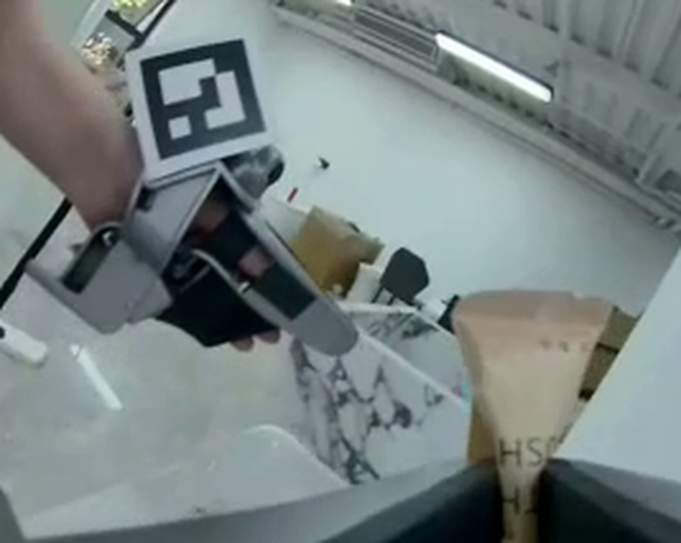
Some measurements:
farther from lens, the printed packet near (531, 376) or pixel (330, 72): Pixel (330, 72).
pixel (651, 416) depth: 28 centimetres.
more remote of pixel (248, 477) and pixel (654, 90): Pixel (654, 90).
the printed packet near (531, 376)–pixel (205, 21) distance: 552 centimetres.
